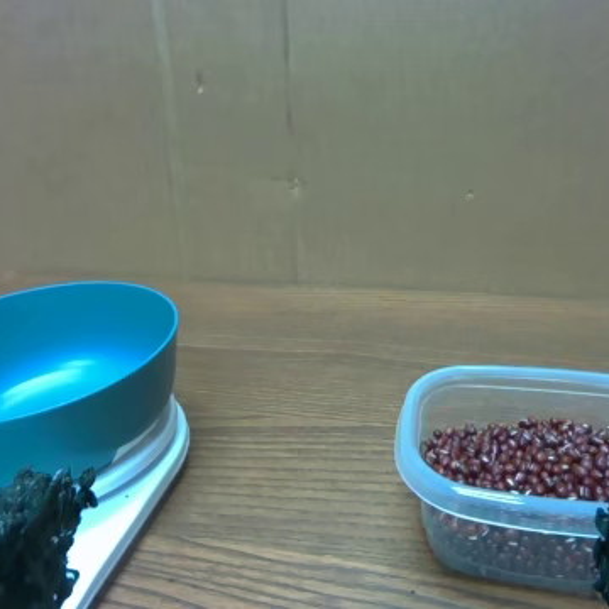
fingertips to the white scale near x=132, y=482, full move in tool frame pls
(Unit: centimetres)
Left 12.8 cm, down 16.1 cm, forward 17.7 cm
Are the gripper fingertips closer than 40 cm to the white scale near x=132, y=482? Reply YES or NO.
YES
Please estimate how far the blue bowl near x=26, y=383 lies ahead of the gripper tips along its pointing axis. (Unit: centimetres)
25.3 cm
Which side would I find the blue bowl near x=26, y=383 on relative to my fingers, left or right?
Left
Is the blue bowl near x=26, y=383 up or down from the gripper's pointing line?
Down
